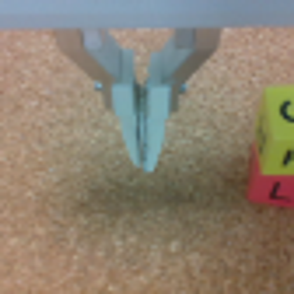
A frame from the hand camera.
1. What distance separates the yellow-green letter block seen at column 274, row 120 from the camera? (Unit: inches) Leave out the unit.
6.9
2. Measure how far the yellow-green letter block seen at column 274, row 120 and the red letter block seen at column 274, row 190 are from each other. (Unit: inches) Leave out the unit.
2.1
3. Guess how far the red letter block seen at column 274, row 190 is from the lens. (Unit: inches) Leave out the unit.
8.3
